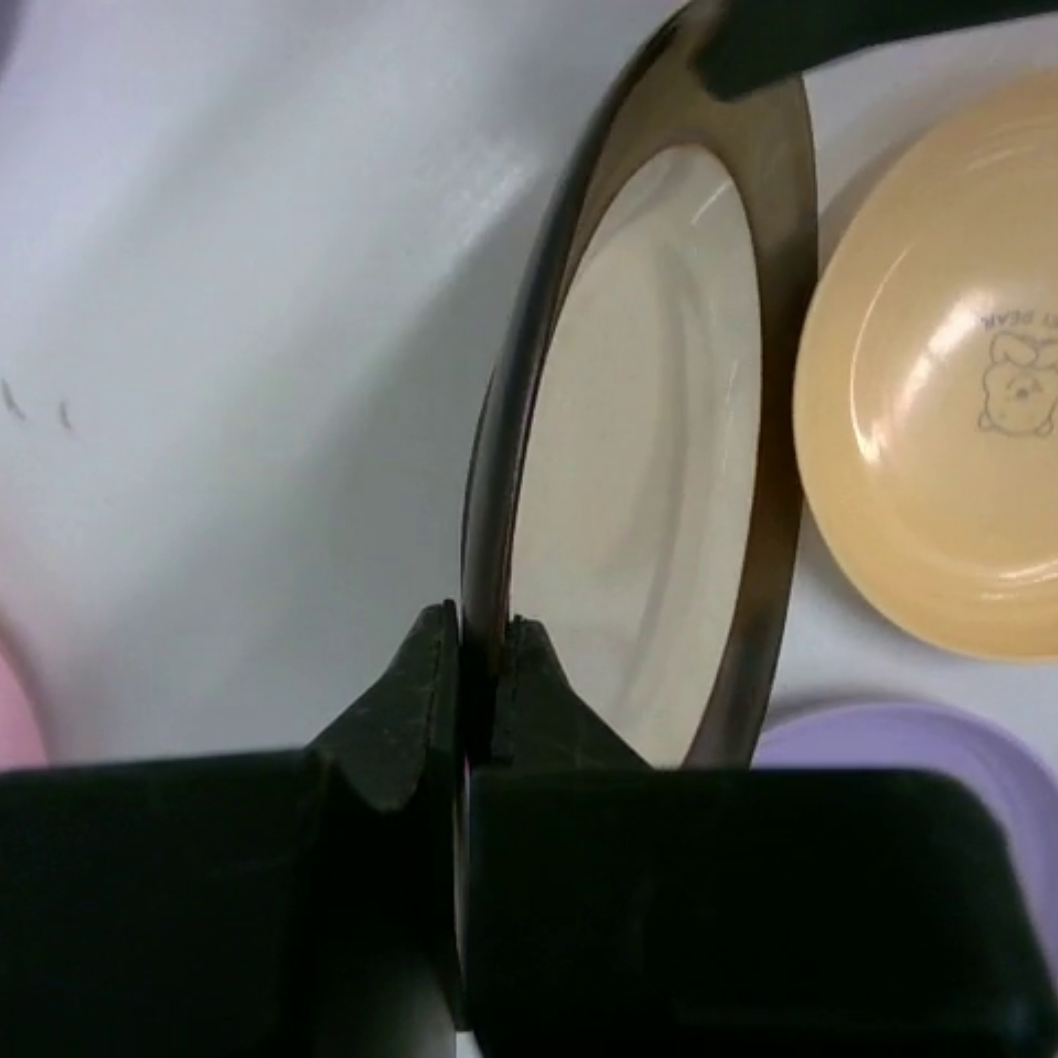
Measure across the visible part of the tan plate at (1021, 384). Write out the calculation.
Actual size ≈ 19.6 cm
Edge pixels: (1020, 82), (1020, 657)
Size in the image = 657 − 82 = 575 px
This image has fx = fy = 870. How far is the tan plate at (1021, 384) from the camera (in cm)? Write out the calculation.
Depth = focal length × actual size / size in the image = 870 × 19.6 / 575 = 29.7 cm
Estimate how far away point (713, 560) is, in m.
0.269
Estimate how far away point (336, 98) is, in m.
0.263
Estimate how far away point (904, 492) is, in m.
0.310
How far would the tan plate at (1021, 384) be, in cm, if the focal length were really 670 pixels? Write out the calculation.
Depth = focal length × actual size / size in the image = 670 × 19.6 / 575 = 22.8 cm
